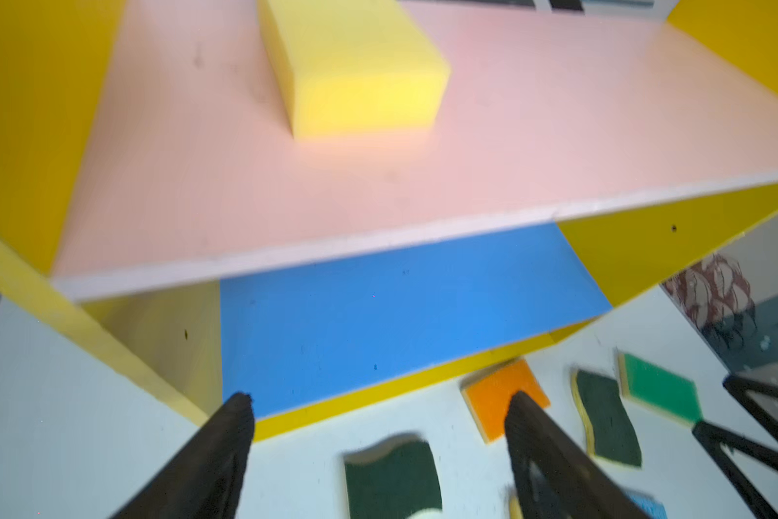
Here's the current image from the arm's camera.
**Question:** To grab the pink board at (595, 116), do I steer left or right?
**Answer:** right

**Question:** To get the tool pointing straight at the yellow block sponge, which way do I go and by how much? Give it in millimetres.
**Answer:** left: 6 mm and up: 78 mm

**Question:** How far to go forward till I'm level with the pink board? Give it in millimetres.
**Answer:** approx. 149 mm

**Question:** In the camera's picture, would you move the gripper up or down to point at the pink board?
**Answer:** up

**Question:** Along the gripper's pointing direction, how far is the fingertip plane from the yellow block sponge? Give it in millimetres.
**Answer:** approx. 81 mm

